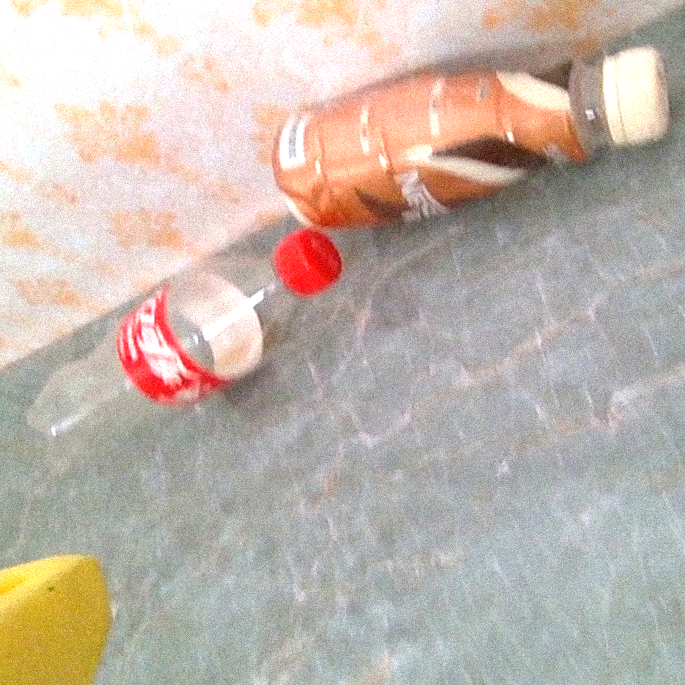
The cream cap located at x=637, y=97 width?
2.1 centimetres

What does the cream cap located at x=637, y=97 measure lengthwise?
3.2 centimetres

